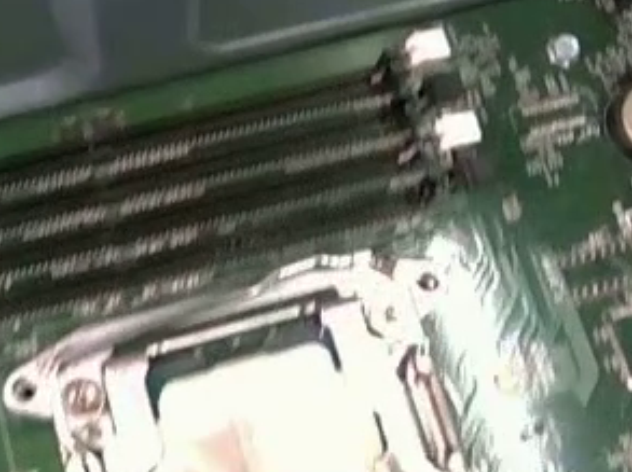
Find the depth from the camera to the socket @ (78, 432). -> 7.1 in from the camera.
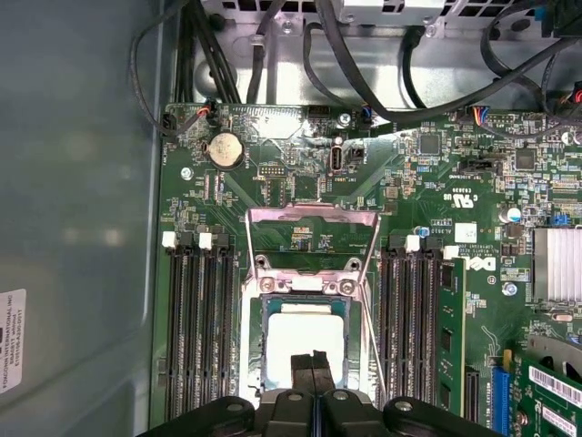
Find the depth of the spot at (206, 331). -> 8.3 in from the camera.
